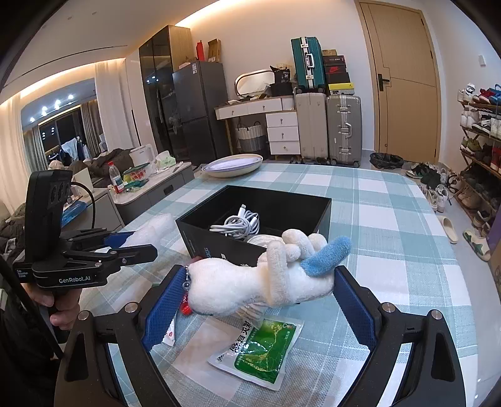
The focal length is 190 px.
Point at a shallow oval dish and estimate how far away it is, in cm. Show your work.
Position in the image: (223, 171)
Edges: (203, 171), (262, 160)
Apparent span = √((262 - 203)² + (171 - 160)²) = 60 px
Physical span ≈ 18.0 cm
Depth = focal length · physical span / apparent span = 190 · 18.0 / 60 = 57.0 cm
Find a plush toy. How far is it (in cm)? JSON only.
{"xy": [294, 270], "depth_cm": 10.0}
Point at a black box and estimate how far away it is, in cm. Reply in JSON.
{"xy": [282, 211], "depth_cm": 29.0}
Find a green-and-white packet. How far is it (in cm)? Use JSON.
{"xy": [256, 358], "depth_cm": 13.8}
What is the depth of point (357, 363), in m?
0.12
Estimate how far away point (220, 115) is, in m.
2.09
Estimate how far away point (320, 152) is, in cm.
186.6
